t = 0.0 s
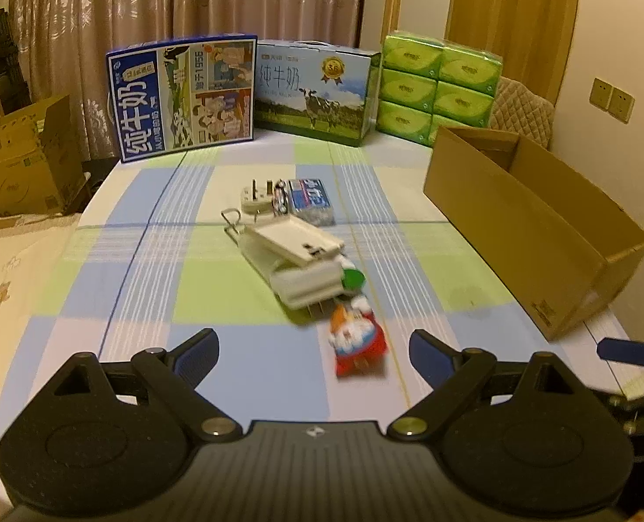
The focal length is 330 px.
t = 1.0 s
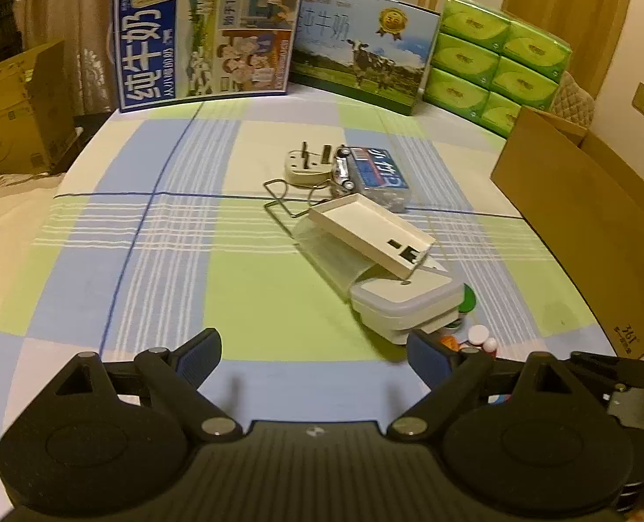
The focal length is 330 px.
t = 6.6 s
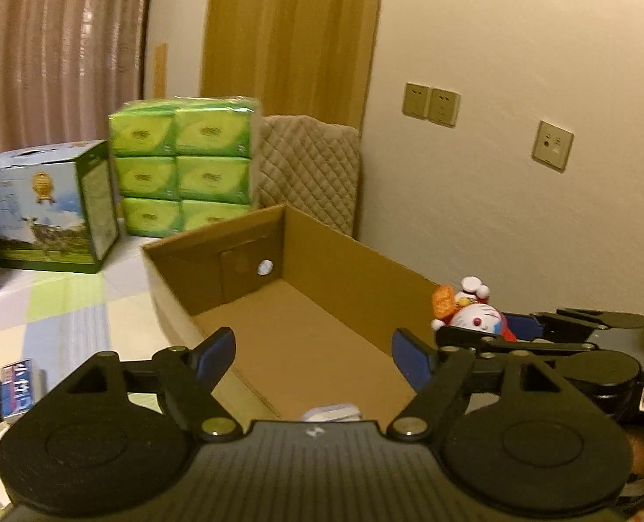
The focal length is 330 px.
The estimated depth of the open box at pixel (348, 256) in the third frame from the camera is 399 mm.
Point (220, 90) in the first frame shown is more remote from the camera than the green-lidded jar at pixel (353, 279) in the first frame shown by 203 mm.
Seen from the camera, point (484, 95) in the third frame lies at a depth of 616 mm.
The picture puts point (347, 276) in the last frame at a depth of 413 mm.
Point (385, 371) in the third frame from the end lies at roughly 287 mm from the camera.
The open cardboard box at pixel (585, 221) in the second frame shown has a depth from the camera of 282 mm.
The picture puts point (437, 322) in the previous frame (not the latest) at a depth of 198 mm.
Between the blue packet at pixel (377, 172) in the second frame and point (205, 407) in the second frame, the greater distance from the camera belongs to the blue packet at pixel (377, 172) in the second frame.
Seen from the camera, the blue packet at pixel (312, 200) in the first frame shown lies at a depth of 437 mm.
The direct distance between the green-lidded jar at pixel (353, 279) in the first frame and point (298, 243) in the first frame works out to 81 mm.
